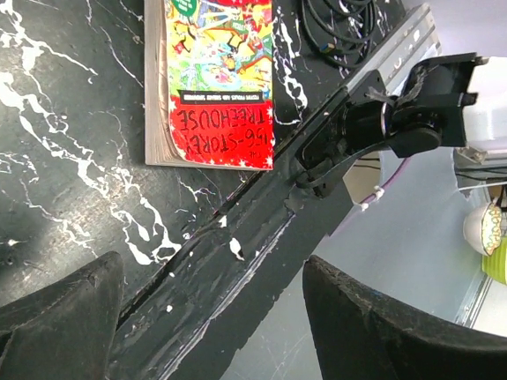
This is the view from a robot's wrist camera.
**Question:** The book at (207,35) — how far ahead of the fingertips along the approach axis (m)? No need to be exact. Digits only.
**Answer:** 0.24

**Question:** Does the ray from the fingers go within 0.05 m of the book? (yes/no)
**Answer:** Yes.

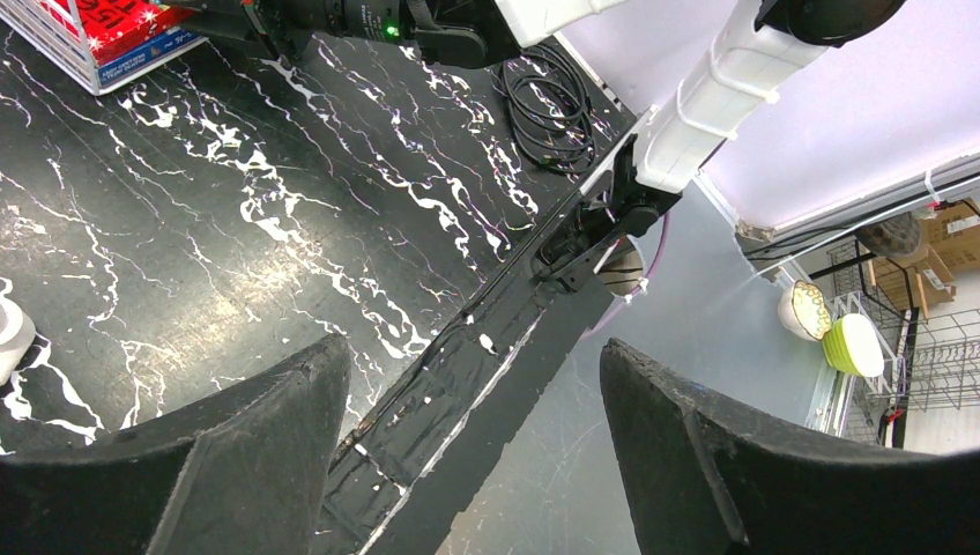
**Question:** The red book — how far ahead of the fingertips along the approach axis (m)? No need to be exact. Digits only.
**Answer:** 0.33

